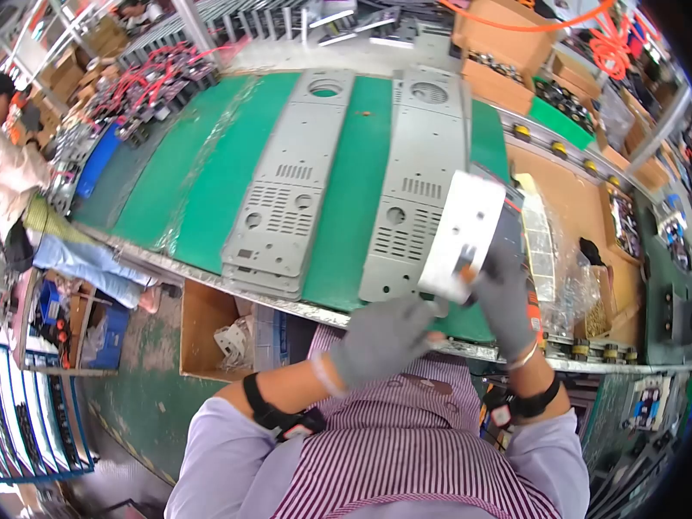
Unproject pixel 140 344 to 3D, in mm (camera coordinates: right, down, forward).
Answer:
(-1174, 508, 1141)

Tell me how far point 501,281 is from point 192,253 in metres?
0.537

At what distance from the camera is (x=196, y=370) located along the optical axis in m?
0.752

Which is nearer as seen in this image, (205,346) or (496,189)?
(496,189)

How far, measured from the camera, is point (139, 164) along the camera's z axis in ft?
1.835

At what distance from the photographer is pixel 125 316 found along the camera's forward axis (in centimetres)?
119.5

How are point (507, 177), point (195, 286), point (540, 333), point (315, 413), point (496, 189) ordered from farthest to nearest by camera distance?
point (195, 286), point (507, 177), point (540, 333), point (315, 413), point (496, 189)

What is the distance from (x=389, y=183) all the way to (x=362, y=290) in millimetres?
184

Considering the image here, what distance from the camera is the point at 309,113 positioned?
0.527 metres

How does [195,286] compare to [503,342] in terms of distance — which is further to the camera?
[195,286]

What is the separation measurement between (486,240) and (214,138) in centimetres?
63.5

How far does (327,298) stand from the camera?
17.45 inches

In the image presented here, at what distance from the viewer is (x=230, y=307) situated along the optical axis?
1072mm

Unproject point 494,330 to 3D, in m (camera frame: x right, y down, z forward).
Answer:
(0.167, 0.078, 0.256)

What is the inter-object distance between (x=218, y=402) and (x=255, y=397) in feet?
0.151

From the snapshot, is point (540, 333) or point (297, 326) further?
point (297, 326)

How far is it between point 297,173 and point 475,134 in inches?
16.65

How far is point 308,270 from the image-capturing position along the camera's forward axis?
44.3 cm

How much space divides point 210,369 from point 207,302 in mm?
258

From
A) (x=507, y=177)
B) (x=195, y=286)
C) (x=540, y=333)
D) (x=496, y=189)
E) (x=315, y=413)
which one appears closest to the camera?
(x=496, y=189)

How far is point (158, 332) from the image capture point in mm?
1169

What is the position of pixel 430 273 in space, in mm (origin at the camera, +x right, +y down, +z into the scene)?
(100, 17, 305)

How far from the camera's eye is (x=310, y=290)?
43.7cm
